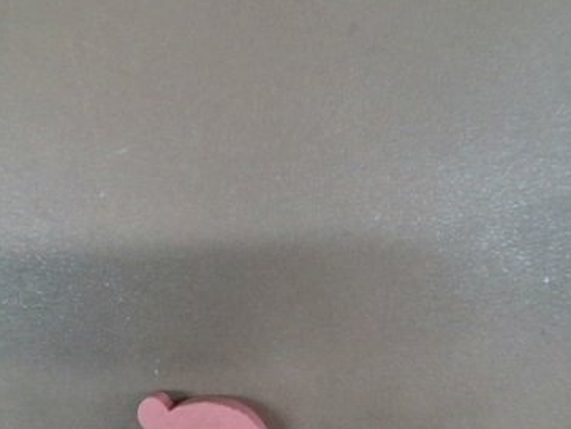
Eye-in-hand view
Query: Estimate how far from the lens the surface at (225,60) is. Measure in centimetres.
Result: 15.9 cm.
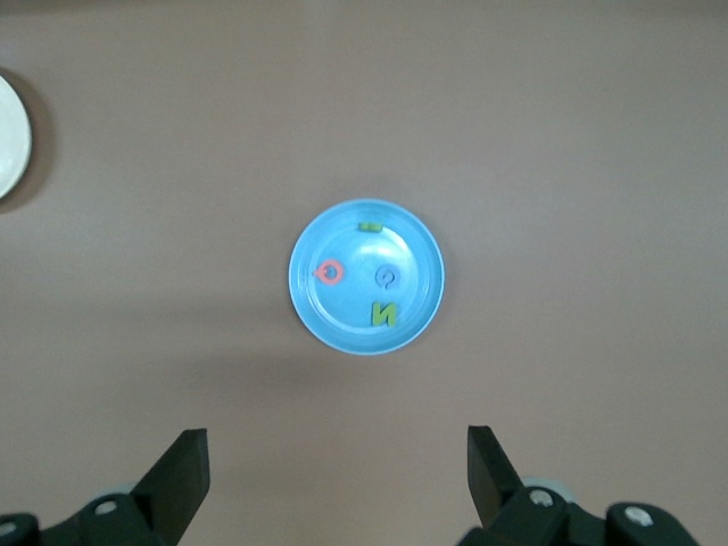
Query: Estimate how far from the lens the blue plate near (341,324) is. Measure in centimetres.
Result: 57.8 cm.
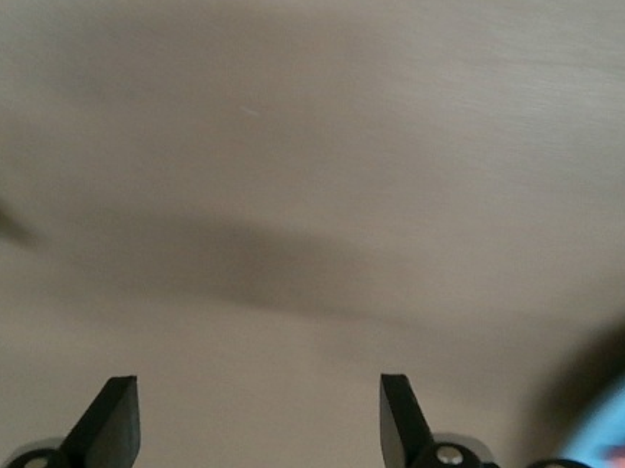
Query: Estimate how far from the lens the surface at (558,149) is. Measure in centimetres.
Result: 20.8 cm.
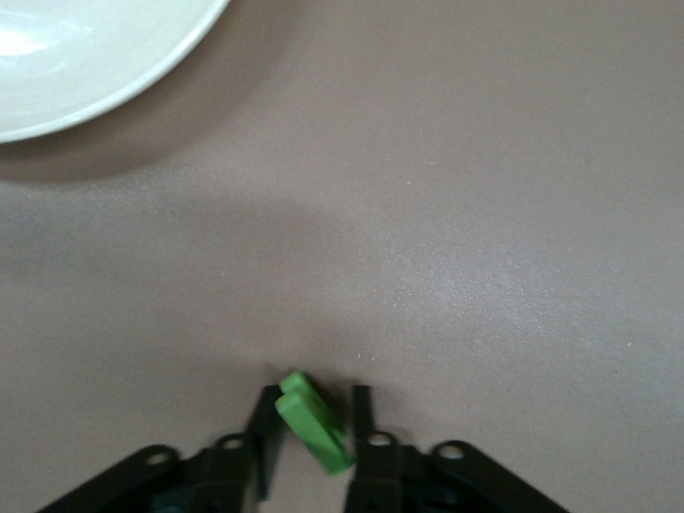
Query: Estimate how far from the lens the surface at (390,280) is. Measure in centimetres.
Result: 16.2 cm.
